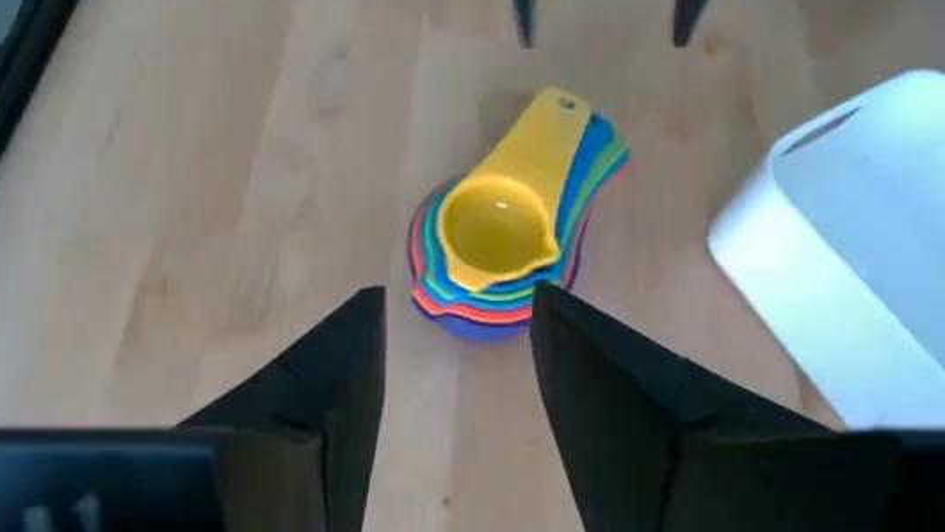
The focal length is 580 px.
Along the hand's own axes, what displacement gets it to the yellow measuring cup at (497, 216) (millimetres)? 33 millimetres right / 40 millimetres down / 174 millimetres forward
